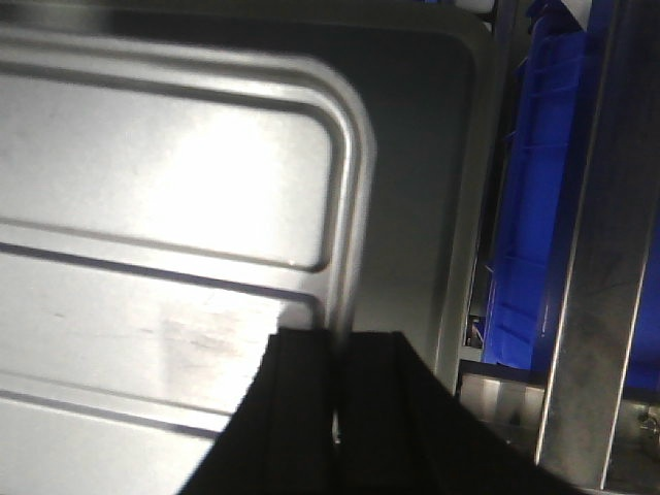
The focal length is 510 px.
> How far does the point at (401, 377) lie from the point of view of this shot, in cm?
~9.4 centimeters.
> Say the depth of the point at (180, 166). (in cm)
~12.9 centimeters.
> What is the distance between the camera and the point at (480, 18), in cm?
~28.8 centimeters.
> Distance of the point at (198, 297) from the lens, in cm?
~13.3 centimeters.
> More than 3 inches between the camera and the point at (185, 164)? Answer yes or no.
Yes.
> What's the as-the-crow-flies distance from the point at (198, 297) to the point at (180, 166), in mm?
~34 millimeters.
